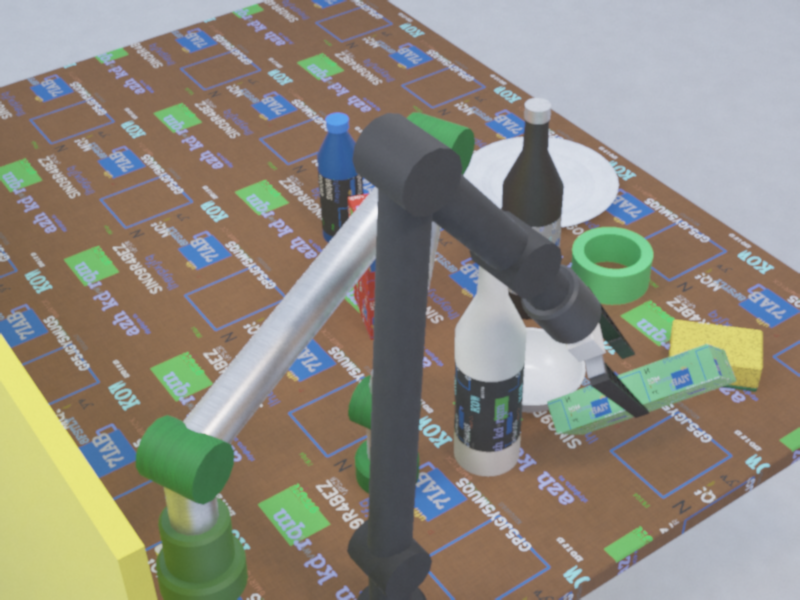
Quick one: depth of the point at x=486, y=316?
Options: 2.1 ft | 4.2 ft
4.2 ft

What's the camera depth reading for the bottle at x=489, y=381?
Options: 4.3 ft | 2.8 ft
4.3 ft

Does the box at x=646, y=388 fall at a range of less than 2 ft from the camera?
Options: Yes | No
No

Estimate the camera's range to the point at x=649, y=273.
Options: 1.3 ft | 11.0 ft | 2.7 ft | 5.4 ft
5.4 ft

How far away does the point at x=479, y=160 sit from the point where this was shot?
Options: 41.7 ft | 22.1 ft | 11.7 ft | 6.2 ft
6.2 ft

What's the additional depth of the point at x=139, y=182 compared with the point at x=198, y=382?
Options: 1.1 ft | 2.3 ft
1.1 ft

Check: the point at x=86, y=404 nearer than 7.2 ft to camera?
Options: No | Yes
Yes

